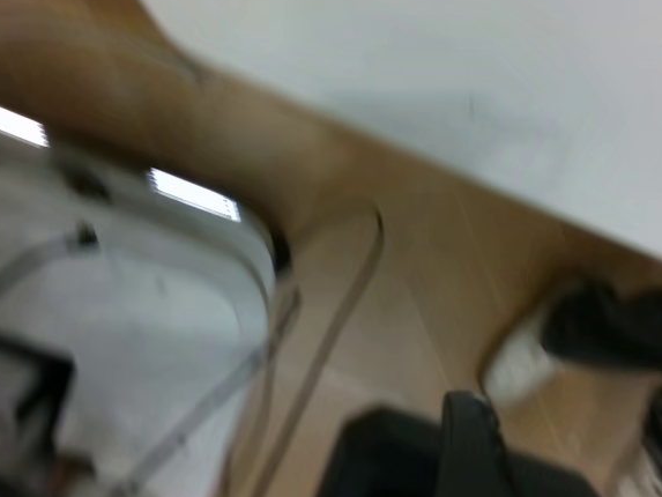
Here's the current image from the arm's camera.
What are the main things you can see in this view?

A brown floor, cables, a shoe, white surfaces and dark blurry objects.

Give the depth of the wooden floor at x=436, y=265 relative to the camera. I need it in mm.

484

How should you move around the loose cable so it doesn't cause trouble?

Keep clear of it and move slowly so it doesn't snag or get pulled.

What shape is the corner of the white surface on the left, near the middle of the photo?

Rounded

